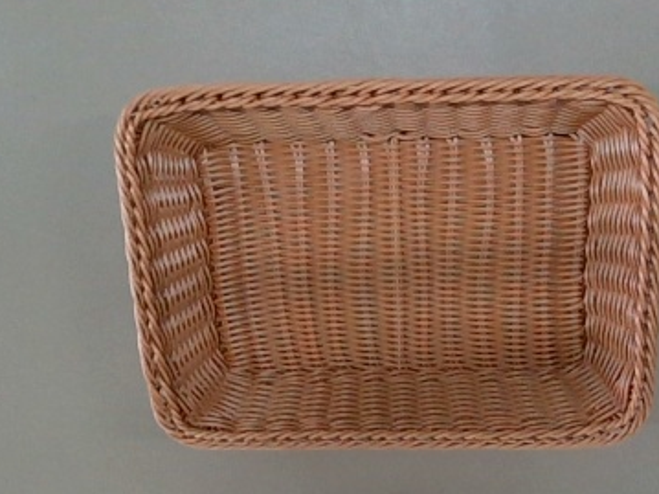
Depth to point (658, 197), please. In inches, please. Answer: It's about 16.8 in away.
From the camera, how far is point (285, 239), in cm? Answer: The depth is 52.4 cm.
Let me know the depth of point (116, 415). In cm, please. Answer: Somewhere near 57.4 cm.
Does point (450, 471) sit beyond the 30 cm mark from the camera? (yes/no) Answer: yes
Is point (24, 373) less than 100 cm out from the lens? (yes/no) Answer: yes
